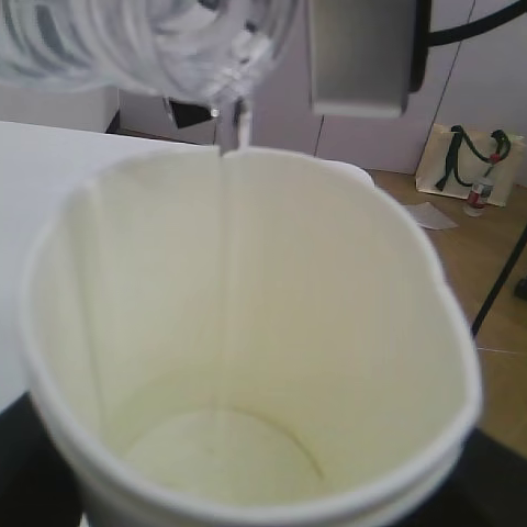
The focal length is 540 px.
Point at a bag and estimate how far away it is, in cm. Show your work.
Location: (432, 172)
Edge pixels: (465, 196), (477, 132)
Span in pixels = √((477 − 465)² + (196 − 132)²) = 65 px
Actual span ≈ 23.1 cm
Depth = focal length × actual span ÷ span in pixels = 540 × 23.1 ÷ 65 = 191.9 cm
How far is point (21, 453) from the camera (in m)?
0.07
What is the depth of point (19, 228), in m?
0.36
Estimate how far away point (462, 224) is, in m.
1.84
